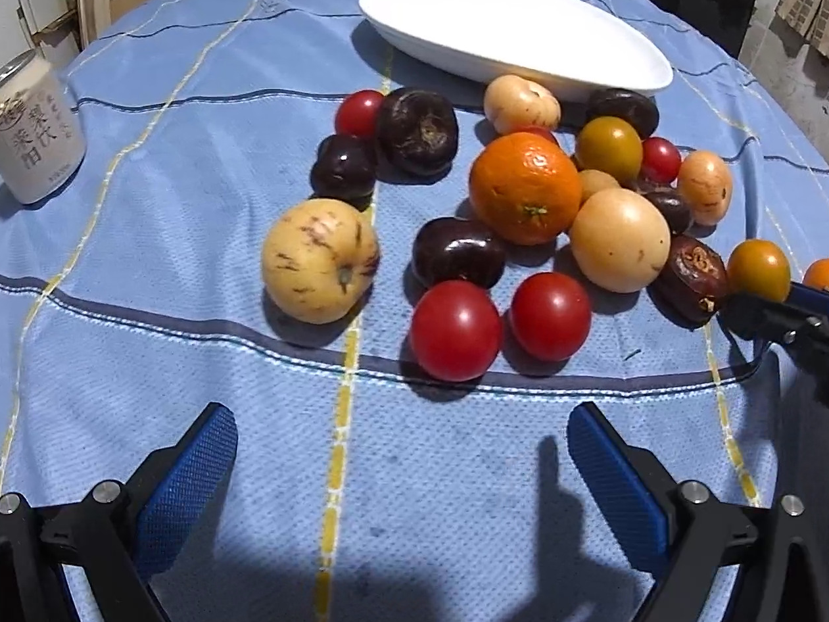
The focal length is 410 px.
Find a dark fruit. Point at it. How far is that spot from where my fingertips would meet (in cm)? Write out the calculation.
Where the fingertips would meet: at (399, 400), depth ≈ 13.1 cm
Dark fruit: at (451, 248), depth ≈ 13.4 cm
Ahead = object depth - fingertip depth = 13.4 - 13.1 = 0.3 cm
Right of the fingertips ≈ 1.7 cm
Down from the fingertips ≈ -5.0 cm
Distance = √(ahead² + right² + down²) = √(0.3² + 1.7² + (-5.0)²) = 5.3 cm
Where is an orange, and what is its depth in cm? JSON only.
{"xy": [524, 186], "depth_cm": 13.8}
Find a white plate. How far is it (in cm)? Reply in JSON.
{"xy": [480, 29], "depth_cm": 29.0}
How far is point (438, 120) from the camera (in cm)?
17.4
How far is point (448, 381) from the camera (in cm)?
13.5
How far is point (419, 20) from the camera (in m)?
0.289
